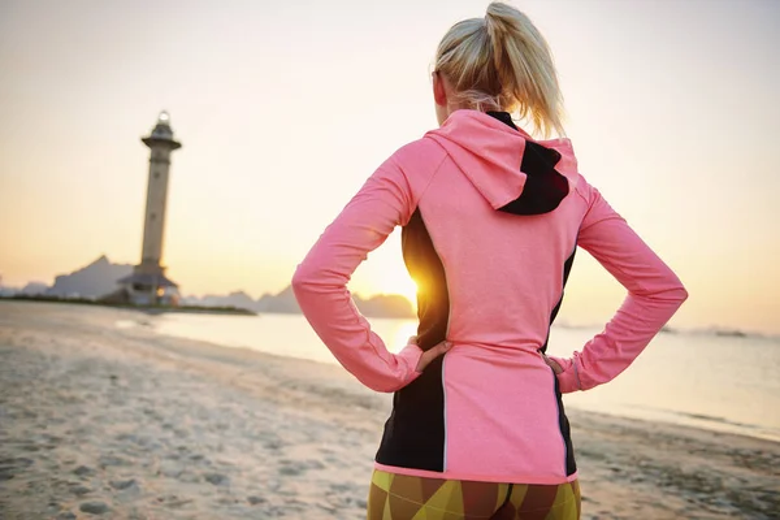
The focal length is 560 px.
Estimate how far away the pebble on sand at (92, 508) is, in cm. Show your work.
Edge pixels: (79, 507), (108, 507)
True span ≈ 21.8 cm
Apparent span = 108 - 79 = 29 px
Depth = focal length * true span / apparent span = 560 * 21.8 / 29 = 421.0 cm
